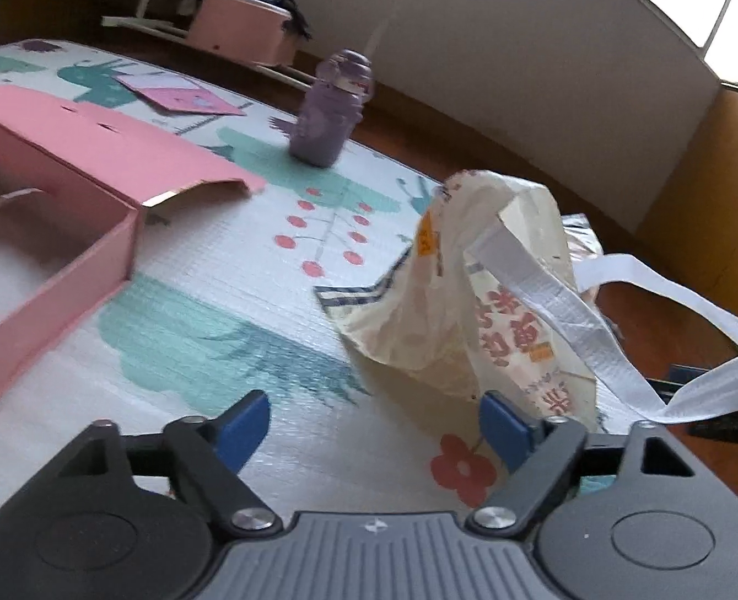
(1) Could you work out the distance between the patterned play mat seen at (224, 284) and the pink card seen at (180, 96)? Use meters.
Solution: 0.517
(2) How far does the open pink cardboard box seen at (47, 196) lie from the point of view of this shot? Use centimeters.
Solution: 24.7
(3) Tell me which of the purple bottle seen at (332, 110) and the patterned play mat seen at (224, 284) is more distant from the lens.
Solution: purple bottle
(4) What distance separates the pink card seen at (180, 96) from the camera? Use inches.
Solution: 24.5
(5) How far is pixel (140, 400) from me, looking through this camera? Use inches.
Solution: 8.1
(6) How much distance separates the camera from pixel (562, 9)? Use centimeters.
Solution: 111.5
